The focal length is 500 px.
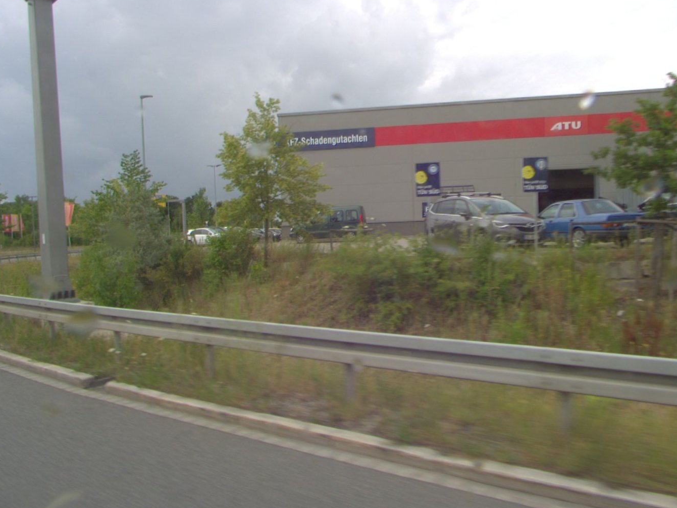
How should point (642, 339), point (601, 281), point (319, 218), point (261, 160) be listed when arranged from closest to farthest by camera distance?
point (642, 339)
point (601, 281)
point (261, 160)
point (319, 218)

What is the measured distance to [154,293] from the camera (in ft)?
58.6

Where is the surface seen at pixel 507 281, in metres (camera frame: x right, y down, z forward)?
(3.66, 0.56, 10.53)

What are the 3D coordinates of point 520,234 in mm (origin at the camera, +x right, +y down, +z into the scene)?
(4715, -477, 12558)

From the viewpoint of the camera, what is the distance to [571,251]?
11.6 meters

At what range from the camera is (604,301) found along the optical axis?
10023 millimetres

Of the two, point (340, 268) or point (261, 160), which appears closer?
point (340, 268)

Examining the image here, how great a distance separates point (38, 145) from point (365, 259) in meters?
7.64

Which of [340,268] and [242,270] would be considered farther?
[242,270]

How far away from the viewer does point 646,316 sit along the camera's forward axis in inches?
353

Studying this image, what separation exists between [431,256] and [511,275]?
1884 millimetres

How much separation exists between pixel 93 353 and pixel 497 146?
76.9ft

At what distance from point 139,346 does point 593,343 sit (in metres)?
7.81

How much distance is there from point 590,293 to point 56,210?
1166 cm

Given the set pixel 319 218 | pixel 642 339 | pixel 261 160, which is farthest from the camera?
pixel 319 218

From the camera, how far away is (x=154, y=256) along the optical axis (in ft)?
62.9

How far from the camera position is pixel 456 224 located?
14335 millimetres

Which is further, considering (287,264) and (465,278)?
(287,264)

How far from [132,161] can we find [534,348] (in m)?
20.5

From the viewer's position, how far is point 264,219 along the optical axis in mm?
15245

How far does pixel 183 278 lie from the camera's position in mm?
18663

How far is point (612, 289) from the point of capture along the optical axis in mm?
10489

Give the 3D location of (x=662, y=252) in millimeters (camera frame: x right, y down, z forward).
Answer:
(7023, -25, 10289)
